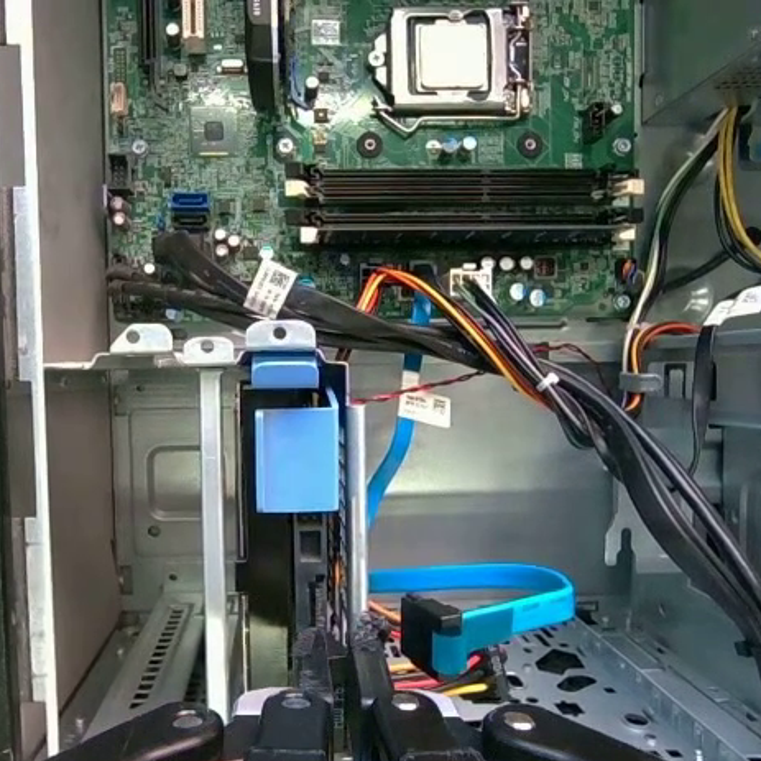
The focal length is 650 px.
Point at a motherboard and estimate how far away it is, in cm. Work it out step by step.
Location: (334, 138)
Opposite edges: (107, 160), (633, 160)
Span in the image = 633 - 107 = 526 px
Real span ≈ 24.1 cm
Distance from the camera = focal length * real span / span in the image = 650 * 24.1 / 526 = 29.8 cm
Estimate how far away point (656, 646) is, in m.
0.29
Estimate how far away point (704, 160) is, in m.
0.29
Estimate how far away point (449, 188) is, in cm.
29.2
